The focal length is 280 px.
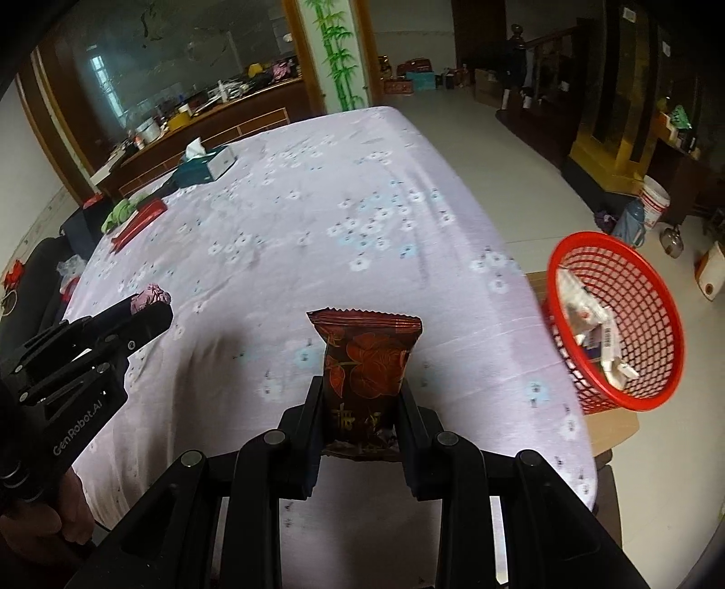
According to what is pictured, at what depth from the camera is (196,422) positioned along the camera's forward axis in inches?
8.66

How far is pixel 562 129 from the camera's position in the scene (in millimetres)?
1527

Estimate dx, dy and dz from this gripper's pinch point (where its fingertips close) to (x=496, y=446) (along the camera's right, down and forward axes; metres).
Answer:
(0.100, 0.060, 0.037)

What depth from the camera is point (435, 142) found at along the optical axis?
6.335ft

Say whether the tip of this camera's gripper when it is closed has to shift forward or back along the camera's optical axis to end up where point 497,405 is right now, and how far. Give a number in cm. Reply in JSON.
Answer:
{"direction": "forward", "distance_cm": 5.4}

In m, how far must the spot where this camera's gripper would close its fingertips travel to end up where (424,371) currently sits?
0.100

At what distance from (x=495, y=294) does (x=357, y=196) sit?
0.756 ft

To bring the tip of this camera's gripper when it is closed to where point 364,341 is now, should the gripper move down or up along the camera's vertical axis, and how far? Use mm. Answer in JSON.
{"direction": "up", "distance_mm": 25}

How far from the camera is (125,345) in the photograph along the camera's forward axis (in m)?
0.105

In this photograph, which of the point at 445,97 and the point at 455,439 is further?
the point at 445,97

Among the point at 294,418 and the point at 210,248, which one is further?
the point at 210,248

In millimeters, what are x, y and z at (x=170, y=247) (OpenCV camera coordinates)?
(-326, -114, 396)

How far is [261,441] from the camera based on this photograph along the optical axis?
0.245ft

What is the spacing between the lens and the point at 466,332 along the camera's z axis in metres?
0.223

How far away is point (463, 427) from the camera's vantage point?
0.597ft

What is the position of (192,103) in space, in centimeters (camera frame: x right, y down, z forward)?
(-72.9, -92.2, 80.4)

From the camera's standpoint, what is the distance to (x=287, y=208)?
37.7 cm

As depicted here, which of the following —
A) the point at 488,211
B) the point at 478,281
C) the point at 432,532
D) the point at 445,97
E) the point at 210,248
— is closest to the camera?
the point at 432,532

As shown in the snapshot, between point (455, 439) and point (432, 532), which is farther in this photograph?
point (432, 532)

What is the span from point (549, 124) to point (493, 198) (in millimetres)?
1416

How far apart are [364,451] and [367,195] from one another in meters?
0.338

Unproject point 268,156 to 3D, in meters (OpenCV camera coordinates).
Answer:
(-0.194, -0.338, 0.514)

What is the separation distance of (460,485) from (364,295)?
0.715ft

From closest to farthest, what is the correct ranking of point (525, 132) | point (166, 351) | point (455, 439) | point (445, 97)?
point (455, 439) → point (166, 351) → point (525, 132) → point (445, 97)

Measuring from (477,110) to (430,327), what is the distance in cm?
344.9

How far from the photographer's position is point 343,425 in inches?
3.97
